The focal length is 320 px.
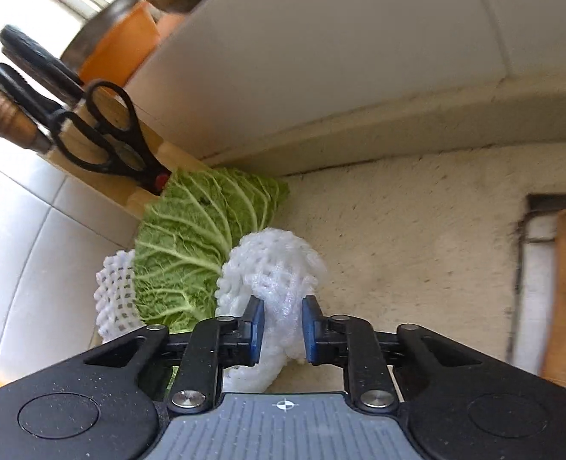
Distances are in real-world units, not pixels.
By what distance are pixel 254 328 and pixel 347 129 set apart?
0.165m

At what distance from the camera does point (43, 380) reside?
5.2 centimetres

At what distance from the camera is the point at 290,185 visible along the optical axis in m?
0.296

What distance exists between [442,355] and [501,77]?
15.4cm

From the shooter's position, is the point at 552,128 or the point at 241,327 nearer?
the point at 241,327

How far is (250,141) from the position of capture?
292mm

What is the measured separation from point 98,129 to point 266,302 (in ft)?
0.604

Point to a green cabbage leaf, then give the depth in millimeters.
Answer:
[195,249], 179 millimeters

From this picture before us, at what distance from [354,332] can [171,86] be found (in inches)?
10.12

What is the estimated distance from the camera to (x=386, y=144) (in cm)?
21.4

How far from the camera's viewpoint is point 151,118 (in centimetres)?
30.4

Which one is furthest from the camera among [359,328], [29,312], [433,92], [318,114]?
[29,312]

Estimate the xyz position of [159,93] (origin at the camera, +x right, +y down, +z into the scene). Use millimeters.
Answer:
(-116, -128, 265)

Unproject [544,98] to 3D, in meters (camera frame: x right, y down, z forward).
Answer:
(0.143, -0.073, 0.121)

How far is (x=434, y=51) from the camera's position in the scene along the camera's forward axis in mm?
142

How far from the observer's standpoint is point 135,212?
262mm

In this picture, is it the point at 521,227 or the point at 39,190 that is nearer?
the point at 521,227

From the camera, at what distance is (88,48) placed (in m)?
0.226
